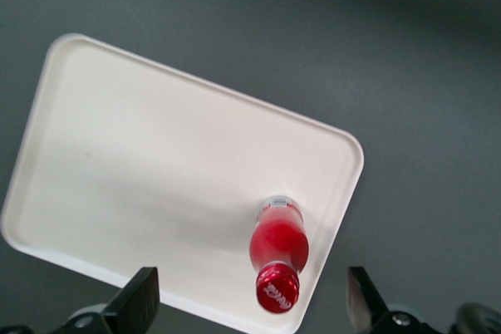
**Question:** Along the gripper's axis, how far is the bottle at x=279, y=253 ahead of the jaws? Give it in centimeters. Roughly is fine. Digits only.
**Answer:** 7

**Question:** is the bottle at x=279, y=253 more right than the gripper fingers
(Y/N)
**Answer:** Y.

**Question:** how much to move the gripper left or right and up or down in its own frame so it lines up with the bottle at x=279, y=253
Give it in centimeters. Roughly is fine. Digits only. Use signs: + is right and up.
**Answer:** [2, -2]

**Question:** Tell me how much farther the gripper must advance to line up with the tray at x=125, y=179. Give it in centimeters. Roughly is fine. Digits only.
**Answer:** 22

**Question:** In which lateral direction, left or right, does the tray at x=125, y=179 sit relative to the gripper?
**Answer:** left

